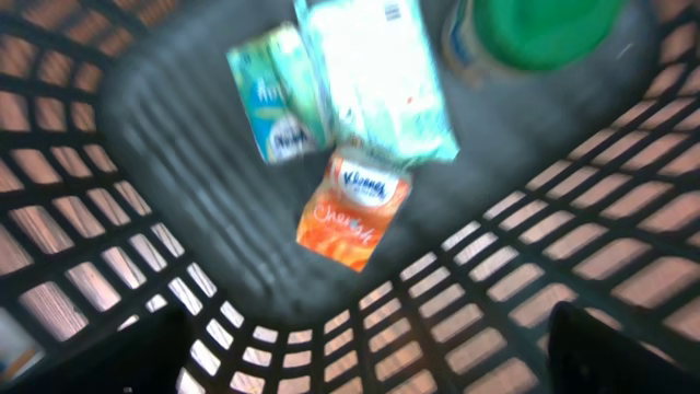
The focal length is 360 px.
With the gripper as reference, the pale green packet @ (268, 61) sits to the left.
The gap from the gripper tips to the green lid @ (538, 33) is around 16 cm.
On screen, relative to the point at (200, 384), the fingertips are higher.
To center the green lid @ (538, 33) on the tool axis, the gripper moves 9 cm right and 7 cm up.
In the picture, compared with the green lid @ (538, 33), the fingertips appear lower.
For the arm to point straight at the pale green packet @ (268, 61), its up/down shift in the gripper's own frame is 5 cm up.
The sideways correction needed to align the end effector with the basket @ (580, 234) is 12 cm right.
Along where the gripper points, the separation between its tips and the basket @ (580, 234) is 8 cm.
